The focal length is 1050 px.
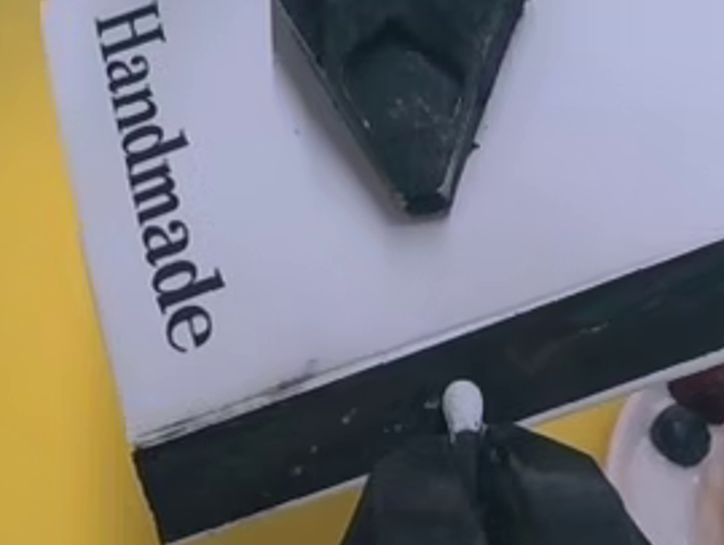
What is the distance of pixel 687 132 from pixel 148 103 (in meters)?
0.07

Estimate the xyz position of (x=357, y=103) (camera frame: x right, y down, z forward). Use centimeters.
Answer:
(0.0, -1.9, 11.8)

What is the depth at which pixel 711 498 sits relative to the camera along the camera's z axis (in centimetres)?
22.8

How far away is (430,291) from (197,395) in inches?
1.11

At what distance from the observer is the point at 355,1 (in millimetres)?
119

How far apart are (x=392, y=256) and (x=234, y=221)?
0.02 meters

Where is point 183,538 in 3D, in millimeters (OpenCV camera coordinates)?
(-19, 29, 111)

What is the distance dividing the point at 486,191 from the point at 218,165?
1.29 inches

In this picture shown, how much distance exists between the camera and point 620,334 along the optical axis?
10.8cm

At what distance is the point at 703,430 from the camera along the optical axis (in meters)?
0.24

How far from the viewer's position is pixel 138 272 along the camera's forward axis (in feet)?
0.41

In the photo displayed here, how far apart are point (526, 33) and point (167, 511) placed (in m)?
0.07

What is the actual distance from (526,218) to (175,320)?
0.04 m

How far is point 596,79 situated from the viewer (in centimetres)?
11.9

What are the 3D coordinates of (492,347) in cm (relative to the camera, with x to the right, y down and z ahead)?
(1.4, 0.8, 11.0)

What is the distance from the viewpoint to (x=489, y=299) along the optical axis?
0.11 metres

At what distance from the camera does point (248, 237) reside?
0.398 ft

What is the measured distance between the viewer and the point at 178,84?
0.13m
